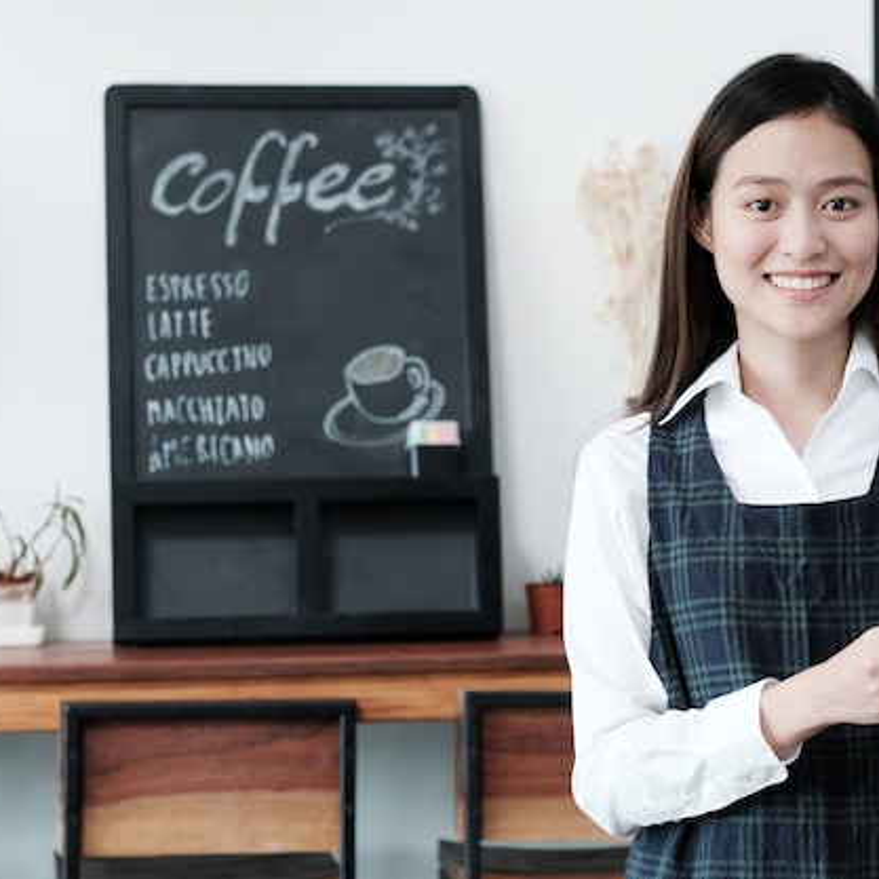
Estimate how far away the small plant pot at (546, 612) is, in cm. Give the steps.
Opposite edges: (544, 582), (544, 636)
True size ≈ 9.4 cm
Size in the image = 636 − 582 = 54 px
Focal length ≈ 2040 px
Distance from the camera = focal length × true size / size in the image = 2040 × 9.4 / 54 = 355.1 cm
